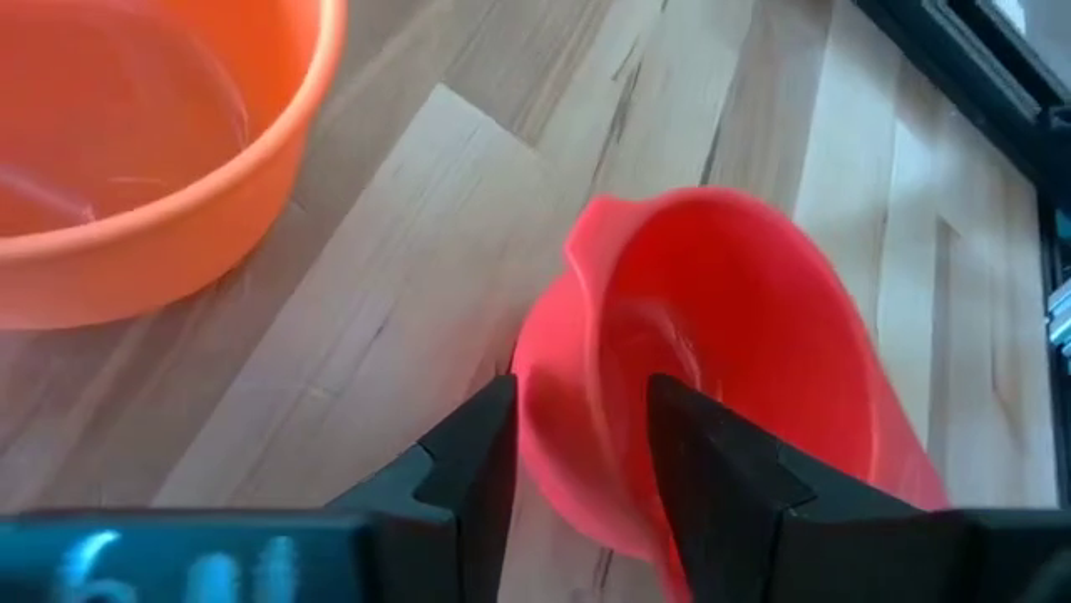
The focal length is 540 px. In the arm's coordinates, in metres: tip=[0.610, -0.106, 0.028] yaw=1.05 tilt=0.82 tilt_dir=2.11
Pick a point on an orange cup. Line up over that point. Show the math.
Orange cup: at (91, 273)
Spot straight below the gripper: (526, 420)
Error right in the picture ≈ -0.081 m
Error up in the picture ≈ 0.008 m
Picture right, in the arm's axes = (cos(yaw), sin(yaw)) = (cos(1.05), sin(1.05)) = (0.498, 0.867)
Picture up, in the arm's axes = (-sin(yaw), cos(yaw)) = (-0.867, 0.498)
Move = error right × picture right + error up × picture up = -0.081 × (0.498, 0.867) + 0.008 × (-0.867, 0.498) = (-0.047, -0.066) m
New position = tip + move = (0.610, -0.106) + (-0.047, -0.066) = (0.563, -0.172) m
Distance to move = √((-0.047)² + (-0.066)²) = 0.081 m
Lined up before the move (within 0.02 m)? 0.081 ≥ 0.02, so no
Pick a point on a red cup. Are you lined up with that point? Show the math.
Red cup: at (696, 295)
Spot straight below the gripper: (526, 420)
Error right in the picture ≈ 0.041 m
Error up in the picture ≈ 0.033 m
Picture right, in the arm's axes = (cos(yaw), sin(yaw)) = (cos(1.05), sin(1.05)) = (0.498, 0.867)
Picture up, in the arm's axes = (-sin(yaw), cos(yaw)) = (-0.867, 0.498)
Move = error right × picture right + error up × picture up = 0.041 × (0.498, 0.867) + 0.033 × (-0.867, 0.498) = (-0.008, 0.052) m
New position = tip + move = (0.610, -0.106) + (-0.008, 0.052) = (0.602, -0.054) m
Distance to move = √((-0.008)² + 0.052²) = 0.053 m
Lined up (within 0.02 m)? 0.053 ≥ 0.02, so no
